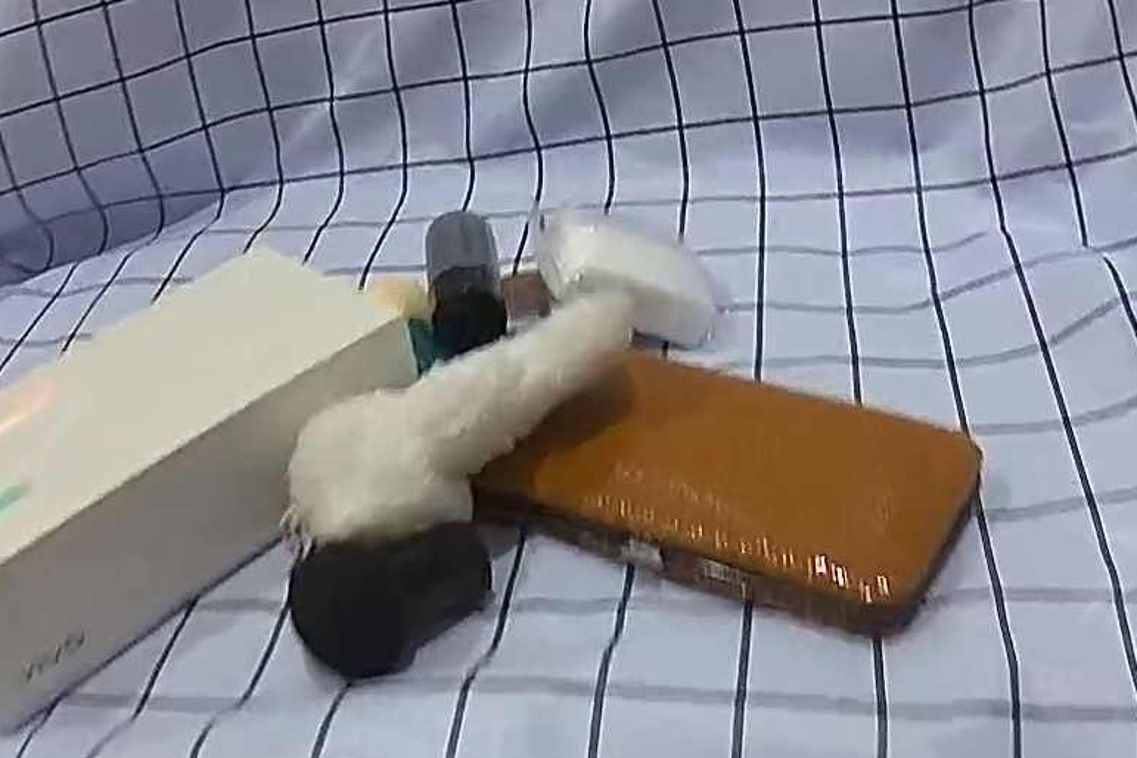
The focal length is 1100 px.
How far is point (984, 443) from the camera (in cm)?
33.7
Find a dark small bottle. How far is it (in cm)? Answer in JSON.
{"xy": [465, 267], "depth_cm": 38.1}
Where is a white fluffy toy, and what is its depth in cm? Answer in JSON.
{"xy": [391, 460], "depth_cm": 29.9}
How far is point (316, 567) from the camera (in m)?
0.290
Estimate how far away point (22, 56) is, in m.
0.438
